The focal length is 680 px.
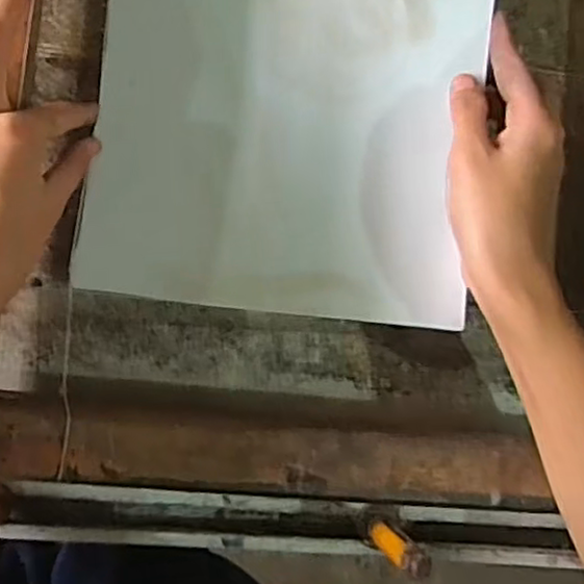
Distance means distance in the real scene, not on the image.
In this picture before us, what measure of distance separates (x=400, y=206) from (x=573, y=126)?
0.136 m

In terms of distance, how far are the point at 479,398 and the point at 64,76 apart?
294 millimetres

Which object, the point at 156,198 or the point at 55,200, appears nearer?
the point at 55,200

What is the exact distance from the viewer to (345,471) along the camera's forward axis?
352 millimetres

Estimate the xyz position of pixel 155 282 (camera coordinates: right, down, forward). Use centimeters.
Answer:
(-7.1, -0.5, 35.0)

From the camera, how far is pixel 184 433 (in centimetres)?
32.7

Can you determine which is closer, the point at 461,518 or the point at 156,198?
the point at 156,198

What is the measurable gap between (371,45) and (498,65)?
66 mm

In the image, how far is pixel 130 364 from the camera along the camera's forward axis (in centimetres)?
36.5

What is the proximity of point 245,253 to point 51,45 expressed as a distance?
152 millimetres

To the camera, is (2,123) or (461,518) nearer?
(2,123)

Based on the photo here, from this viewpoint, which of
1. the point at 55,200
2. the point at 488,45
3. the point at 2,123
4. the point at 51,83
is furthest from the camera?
the point at 488,45

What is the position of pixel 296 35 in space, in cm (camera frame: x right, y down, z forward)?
(0.2, -14.0, 36.2)

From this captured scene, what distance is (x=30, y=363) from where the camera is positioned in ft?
1.142

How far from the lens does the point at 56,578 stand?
394 mm

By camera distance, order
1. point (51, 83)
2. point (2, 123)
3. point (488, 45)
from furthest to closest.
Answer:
point (488, 45) > point (51, 83) > point (2, 123)

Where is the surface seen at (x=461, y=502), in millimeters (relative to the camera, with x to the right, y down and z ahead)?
(79, 99, 372)

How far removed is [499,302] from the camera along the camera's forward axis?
1.138 ft

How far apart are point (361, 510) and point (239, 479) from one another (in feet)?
0.233

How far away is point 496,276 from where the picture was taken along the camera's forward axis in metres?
0.341

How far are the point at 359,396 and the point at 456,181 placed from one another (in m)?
0.130

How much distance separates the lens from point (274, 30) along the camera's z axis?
1.177ft

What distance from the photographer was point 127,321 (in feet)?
1.192
